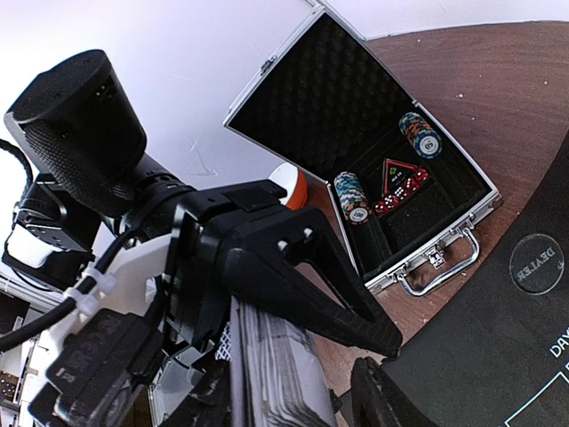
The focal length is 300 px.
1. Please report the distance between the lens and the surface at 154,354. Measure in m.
0.087 m
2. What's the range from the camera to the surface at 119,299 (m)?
0.098 m
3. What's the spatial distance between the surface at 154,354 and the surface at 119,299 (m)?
0.026 m
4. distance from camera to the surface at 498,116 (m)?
0.323 m
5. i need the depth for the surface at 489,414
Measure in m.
0.199 m
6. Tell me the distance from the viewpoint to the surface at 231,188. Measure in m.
0.133 m
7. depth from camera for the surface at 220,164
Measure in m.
0.708 m
